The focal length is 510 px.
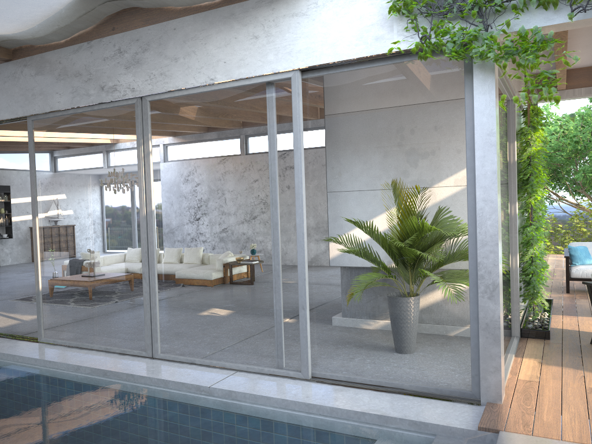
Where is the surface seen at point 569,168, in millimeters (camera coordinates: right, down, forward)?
(8789, -1728, 16472)

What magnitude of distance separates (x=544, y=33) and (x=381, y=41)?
1.19m

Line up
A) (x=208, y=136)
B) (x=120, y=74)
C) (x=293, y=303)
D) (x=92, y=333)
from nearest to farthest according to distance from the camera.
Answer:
(x=293, y=303)
(x=208, y=136)
(x=120, y=74)
(x=92, y=333)

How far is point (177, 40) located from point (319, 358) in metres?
3.34

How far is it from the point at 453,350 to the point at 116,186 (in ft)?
12.4

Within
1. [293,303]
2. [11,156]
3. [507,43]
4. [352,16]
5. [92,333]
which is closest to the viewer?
[507,43]

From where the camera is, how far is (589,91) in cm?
1031

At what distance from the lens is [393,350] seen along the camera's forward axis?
14.0 feet

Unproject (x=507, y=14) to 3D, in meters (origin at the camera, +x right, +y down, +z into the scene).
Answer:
(1.51, -1.48, 3.67)

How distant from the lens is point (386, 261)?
4266 millimetres

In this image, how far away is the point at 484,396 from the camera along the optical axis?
385 centimetres

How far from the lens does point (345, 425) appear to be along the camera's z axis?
3.74 metres

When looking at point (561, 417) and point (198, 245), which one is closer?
point (561, 417)

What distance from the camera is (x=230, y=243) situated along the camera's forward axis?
4882mm

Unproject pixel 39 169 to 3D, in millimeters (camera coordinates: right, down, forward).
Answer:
(-3059, -627, 6112)

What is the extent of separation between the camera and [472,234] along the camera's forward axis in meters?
3.93

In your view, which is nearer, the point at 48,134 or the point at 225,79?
the point at 225,79

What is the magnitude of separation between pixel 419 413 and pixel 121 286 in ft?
11.2

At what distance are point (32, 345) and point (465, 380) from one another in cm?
494

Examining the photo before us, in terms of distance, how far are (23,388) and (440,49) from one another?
15.4ft

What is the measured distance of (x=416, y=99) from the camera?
161 inches

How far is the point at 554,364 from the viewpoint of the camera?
4.65 m

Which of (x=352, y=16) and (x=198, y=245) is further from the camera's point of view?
(x=198, y=245)
